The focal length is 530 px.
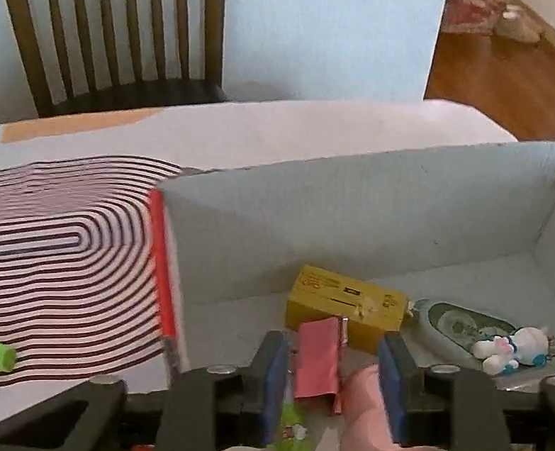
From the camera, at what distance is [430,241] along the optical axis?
0.36 metres

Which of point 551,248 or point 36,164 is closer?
point 551,248

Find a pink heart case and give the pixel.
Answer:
[375,425]

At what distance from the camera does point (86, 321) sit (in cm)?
34.1

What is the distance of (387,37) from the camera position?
1.23m

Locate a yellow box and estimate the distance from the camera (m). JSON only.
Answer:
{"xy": [339, 305], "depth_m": 0.321}

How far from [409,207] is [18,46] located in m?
1.06

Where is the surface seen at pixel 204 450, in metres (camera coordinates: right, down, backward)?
(-0.012, 0.034, -0.075)

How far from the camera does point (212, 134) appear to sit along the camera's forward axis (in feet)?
1.59

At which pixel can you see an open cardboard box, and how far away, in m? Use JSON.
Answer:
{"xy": [481, 199], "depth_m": 0.340}

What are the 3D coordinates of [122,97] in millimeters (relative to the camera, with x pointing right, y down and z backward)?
(-349, -280, -1122)

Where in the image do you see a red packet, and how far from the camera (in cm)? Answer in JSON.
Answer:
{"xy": [317, 361], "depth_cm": 29.6}

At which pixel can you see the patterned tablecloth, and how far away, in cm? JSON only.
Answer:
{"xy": [55, 233], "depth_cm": 37.8}

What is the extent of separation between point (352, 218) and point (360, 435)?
0.13m

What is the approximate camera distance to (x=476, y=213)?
0.35 meters

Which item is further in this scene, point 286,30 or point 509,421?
point 286,30

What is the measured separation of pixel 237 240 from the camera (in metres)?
0.32

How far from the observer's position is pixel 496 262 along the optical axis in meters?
0.39

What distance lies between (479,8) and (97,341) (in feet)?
9.13

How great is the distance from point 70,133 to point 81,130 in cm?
1.2

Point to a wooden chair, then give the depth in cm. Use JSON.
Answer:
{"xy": [119, 20], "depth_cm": 105.4}

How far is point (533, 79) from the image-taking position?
2128mm
